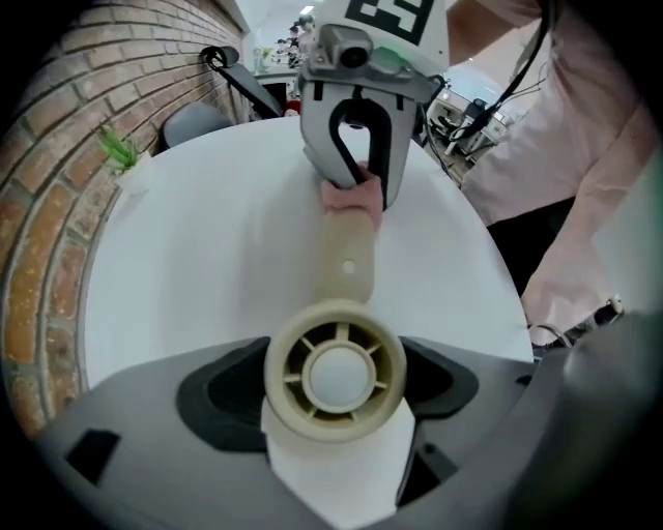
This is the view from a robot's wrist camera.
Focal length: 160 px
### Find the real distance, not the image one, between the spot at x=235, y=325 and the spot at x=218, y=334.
1.7 cm.

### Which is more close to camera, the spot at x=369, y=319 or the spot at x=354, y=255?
The spot at x=369, y=319.

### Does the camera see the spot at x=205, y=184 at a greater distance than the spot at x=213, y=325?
Yes.

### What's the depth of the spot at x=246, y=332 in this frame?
10.0 cm.

